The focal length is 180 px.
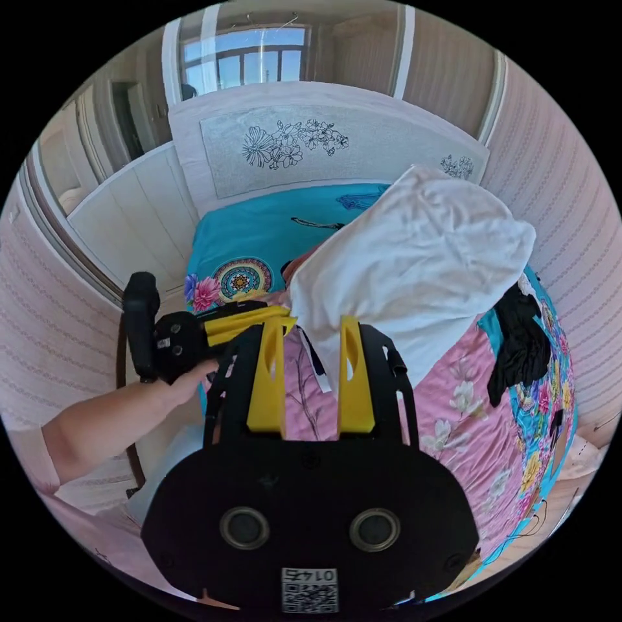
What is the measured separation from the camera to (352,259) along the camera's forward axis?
246mm

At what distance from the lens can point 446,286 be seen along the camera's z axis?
19.0cm

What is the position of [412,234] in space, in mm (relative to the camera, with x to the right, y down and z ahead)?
(140, -118, 217)

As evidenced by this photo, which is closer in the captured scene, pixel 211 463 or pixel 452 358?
pixel 211 463

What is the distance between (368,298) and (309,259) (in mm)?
121

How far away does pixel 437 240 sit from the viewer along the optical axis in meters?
0.202

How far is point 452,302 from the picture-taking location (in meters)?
0.182

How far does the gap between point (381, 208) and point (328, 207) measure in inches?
22.00

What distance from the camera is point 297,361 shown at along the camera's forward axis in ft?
1.410

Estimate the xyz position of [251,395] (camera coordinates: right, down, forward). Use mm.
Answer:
(-25, 32, 68)

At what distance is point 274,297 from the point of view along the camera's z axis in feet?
1.656

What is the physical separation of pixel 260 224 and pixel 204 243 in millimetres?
237

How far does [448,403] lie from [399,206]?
500mm

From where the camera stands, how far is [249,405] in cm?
6.5

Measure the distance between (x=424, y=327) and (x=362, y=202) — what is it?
2.529 feet

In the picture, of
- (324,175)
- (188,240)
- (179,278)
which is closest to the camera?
(324,175)

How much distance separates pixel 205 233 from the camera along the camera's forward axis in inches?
24.52

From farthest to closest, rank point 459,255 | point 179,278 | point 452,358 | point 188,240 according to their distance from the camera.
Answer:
point 179,278 > point 188,240 > point 452,358 > point 459,255

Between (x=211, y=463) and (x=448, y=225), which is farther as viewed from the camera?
(x=448, y=225)

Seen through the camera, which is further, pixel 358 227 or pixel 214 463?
pixel 358 227

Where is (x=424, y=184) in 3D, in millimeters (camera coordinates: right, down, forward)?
(177, -212, 210)

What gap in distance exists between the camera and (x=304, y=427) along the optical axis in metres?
0.372

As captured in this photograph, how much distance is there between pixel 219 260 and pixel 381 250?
1.861 ft
